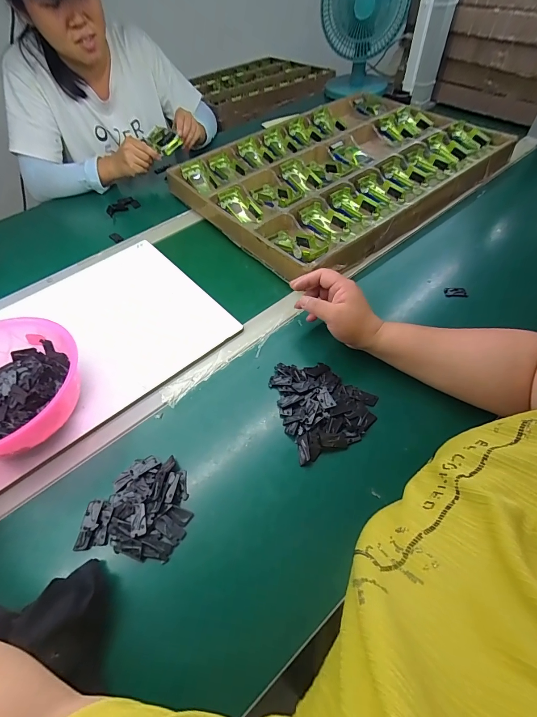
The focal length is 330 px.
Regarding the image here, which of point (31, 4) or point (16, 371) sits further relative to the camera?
point (31, 4)

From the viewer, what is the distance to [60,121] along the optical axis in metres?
0.761

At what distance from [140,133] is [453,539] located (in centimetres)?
105.0

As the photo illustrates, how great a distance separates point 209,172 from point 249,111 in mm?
739

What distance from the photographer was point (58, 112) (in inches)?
29.69

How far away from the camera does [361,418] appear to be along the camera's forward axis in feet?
1.344

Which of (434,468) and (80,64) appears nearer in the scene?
(434,468)

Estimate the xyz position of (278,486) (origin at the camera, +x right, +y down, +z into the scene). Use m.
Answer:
(0.016, 0.211, 0.532)

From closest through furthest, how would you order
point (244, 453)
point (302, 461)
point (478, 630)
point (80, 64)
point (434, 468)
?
point (478, 630) → point (434, 468) → point (302, 461) → point (244, 453) → point (80, 64)

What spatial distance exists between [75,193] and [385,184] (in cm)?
69.7

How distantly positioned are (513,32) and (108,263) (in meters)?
1.007

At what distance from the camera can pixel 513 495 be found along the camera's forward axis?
233 mm

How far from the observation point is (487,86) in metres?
0.824

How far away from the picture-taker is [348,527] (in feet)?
1.639

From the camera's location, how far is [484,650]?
0.156 m

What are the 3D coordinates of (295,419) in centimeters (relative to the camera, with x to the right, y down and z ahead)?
(3.4, 7.8, 41.3)

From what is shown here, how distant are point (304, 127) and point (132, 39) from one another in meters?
0.437

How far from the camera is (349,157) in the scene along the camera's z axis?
2.412 ft

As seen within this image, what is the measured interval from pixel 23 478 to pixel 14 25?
0.946m

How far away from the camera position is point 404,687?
0.130 m

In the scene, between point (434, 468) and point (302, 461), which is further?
point (302, 461)

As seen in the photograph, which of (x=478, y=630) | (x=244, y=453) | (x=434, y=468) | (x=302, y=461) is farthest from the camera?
(x=244, y=453)

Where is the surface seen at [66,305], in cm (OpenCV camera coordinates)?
(-34.8, -9.1, 56.9)
